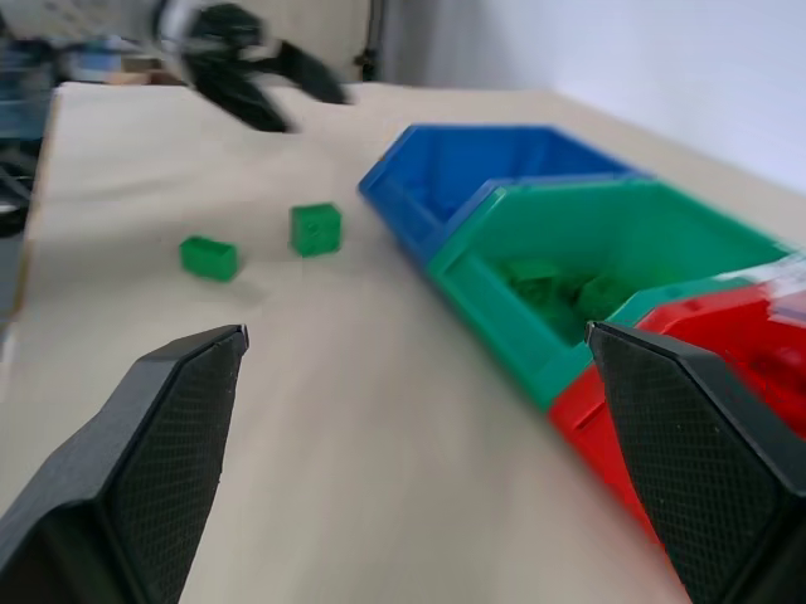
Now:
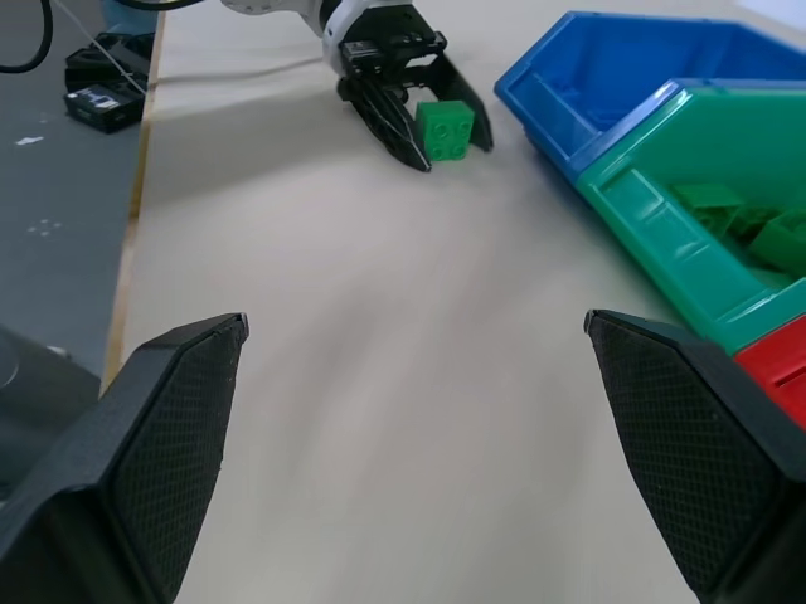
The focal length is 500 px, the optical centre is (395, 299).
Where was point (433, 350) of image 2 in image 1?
[302, 429]
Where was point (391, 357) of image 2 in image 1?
[262, 441]
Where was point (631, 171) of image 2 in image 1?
[468, 255]
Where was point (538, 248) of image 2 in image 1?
[399, 327]
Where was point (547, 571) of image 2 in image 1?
out of view
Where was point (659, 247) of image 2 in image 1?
[490, 318]
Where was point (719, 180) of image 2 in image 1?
[543, 255]
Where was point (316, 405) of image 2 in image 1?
hidden
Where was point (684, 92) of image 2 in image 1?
[499, 190]
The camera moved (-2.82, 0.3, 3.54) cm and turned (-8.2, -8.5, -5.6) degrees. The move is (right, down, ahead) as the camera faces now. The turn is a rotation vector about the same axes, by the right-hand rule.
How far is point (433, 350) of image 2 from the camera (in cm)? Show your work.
Match in image 1: (302, 429)
Lens distortion: small
Without the rotation = (302, 429) rotated by (8.2, 8.5, 5.6) degrees = (370, 348)
Disparity in x = 370 − 433 = -63 px
Pixels from centre = 370 − 395 = -25 px
Depth = (focal length × move right − pixels from centre × move ahead) ÷ disparity = (500 × (-2.82) − (-25) × 3.54) ÷ (-63) = (-1410 − (-88.5)) ÷ (-63) = -1321.5 ÷ (-63) = 21.0 cm
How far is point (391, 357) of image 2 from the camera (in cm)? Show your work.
Match in image 1: (262, 441)
Lens distortion: small
Without the rotation = (262, 441) rotated by (8.2, 8.5, 5.6) degrees = (333, 354)
Disparity in x = 333 − 391 = -58 px
Pixels from centre = 333 − 395 = -62 px
Depth = (focal length × move right − pixels from centre × move ahead) ÷ disparity = (500 × (-2.82) − (-62) × 3.54) ÷ (-58) = (-1410 − (-219.48)) ÷ (-58) = -1190.52 ÷ (-58) = 20.5 cm
